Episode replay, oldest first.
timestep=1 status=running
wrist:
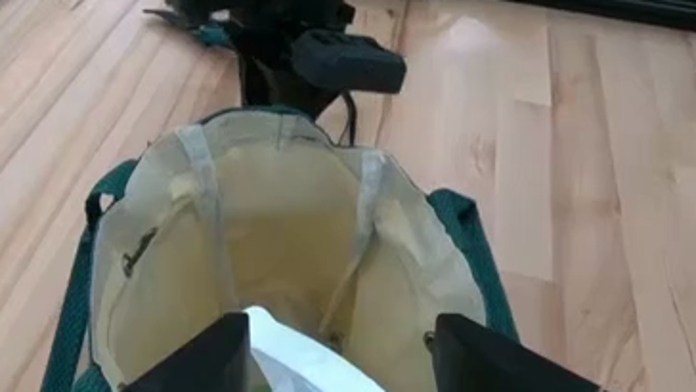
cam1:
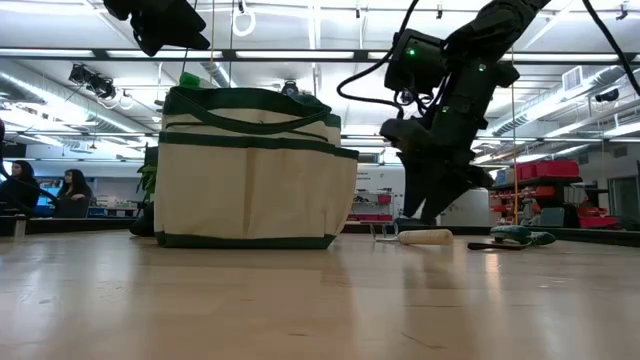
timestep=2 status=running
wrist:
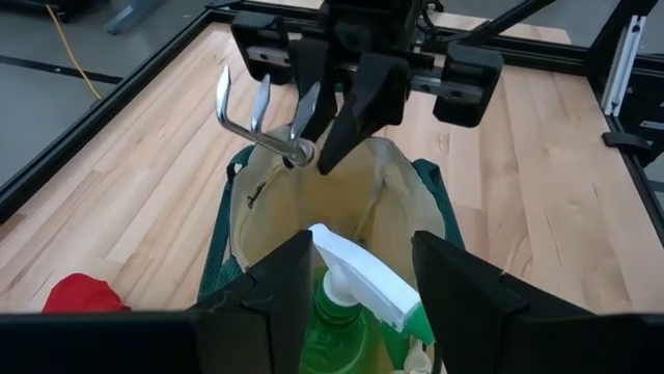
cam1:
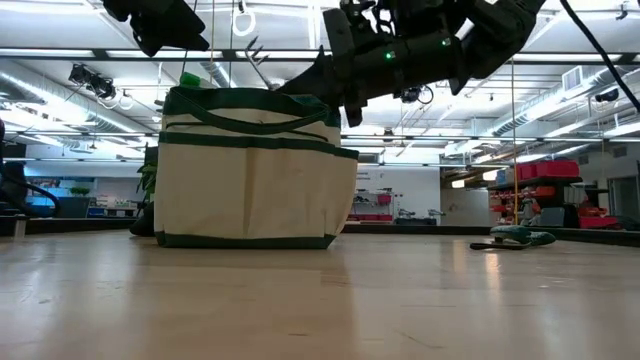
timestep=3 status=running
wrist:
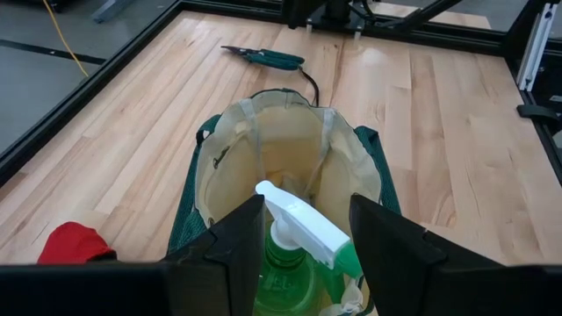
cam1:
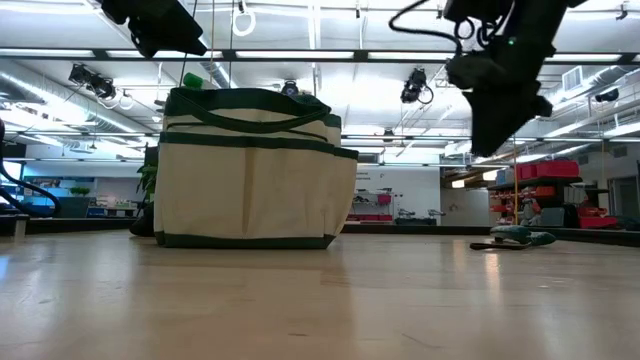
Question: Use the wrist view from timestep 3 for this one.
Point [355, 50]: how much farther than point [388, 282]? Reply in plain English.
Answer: Roughly 20.2 in.

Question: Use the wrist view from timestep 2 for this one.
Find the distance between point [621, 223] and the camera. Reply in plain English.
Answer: I'd say 15.7 in.

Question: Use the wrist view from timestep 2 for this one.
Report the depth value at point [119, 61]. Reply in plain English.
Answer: Its depth is about 83.6 in.

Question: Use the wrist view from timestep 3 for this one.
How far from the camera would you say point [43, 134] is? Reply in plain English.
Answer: 15.8 in, roughly.

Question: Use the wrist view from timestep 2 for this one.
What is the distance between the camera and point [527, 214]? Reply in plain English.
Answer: About 15.8 in.

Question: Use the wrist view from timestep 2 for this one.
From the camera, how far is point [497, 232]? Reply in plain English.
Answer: The camera is 15.1 in from point [497, 232].

